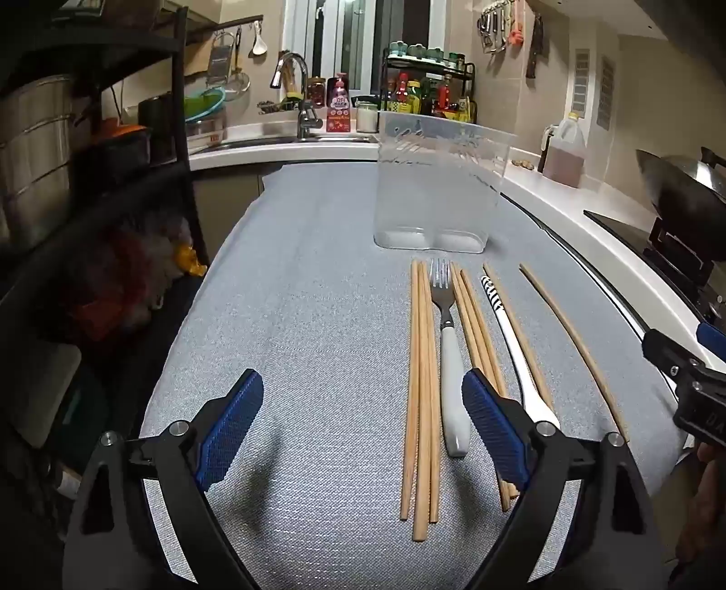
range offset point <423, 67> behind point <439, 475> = 0.751m
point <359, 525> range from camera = 0.102m
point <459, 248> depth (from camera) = 0.325m
